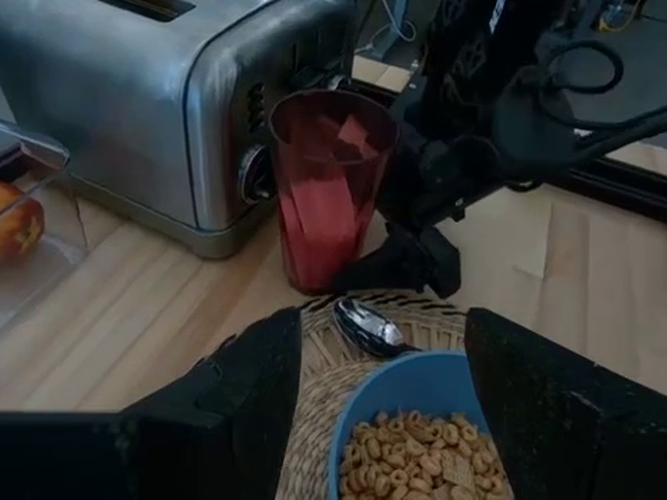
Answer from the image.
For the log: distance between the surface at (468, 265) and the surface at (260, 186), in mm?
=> They're about 218 millimeters apart.
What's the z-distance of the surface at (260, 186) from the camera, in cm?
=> About 39.0 centimeters.
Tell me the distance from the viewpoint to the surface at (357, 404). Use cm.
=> It's roughly 27.9 centimeters from the lens.
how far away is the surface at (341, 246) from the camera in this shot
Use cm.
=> Maybe 35.2 centimeters.
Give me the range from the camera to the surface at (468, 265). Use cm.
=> Maybe 44.7 centimeters.
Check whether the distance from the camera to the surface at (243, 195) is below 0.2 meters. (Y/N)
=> N
